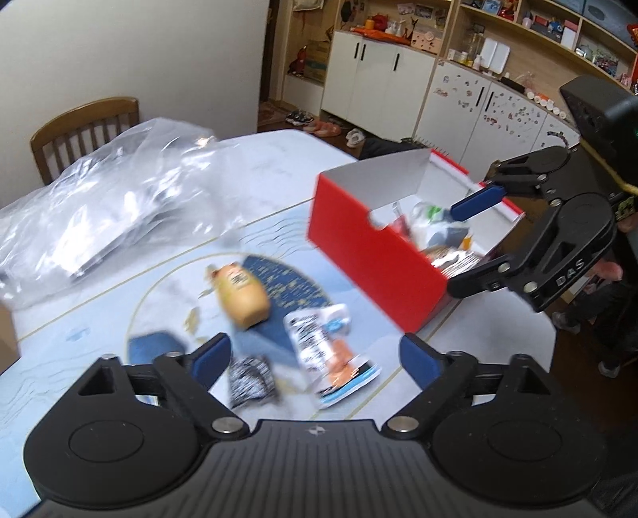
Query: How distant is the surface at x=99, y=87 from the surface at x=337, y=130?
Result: 81.2 in
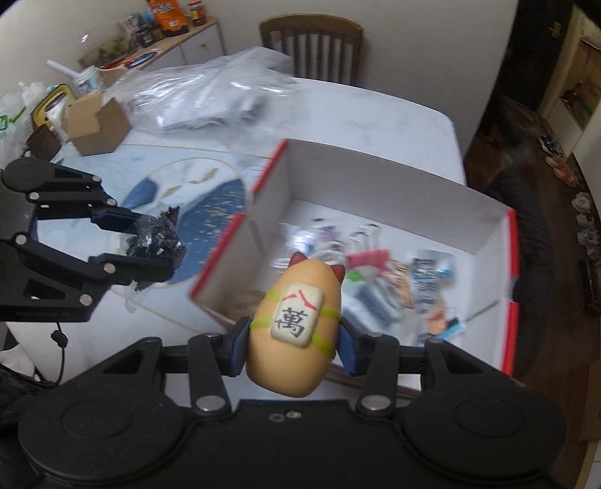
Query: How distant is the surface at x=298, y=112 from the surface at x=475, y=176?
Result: 52.0 in
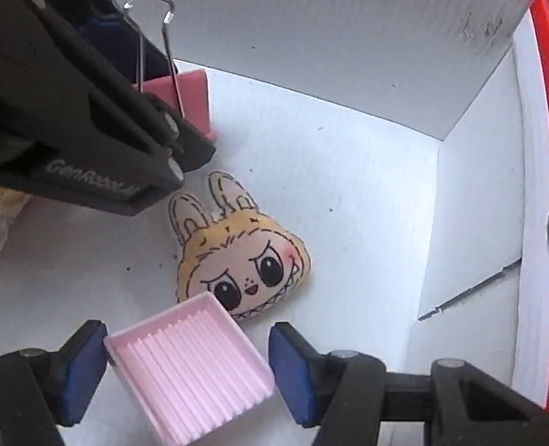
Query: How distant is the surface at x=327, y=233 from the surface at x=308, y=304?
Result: 1.2 in
